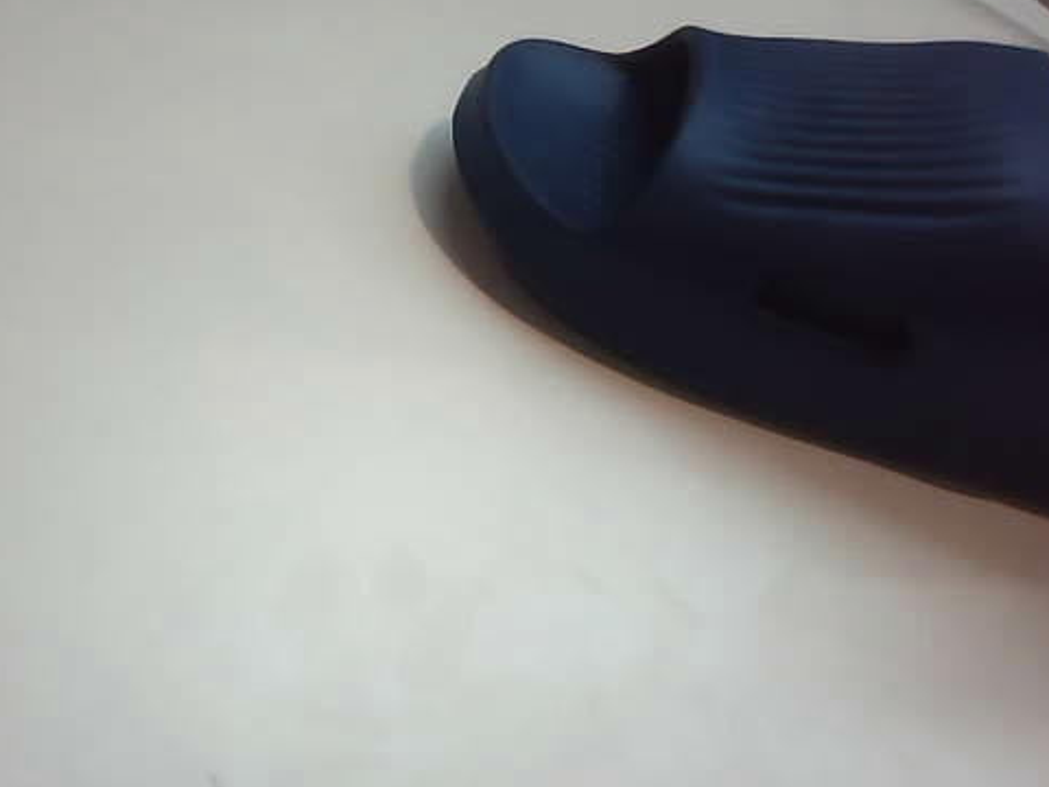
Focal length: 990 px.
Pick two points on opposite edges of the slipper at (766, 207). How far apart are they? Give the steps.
True span ≈ 10.4 cm
Edge pixels: (756, 423), (774, 39)
Span in the image = sqrt((774 - 756)^2 + (423 - 39)^2) = 384 px
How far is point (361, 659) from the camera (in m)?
0.192
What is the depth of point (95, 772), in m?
0.169
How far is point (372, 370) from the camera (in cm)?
24.3
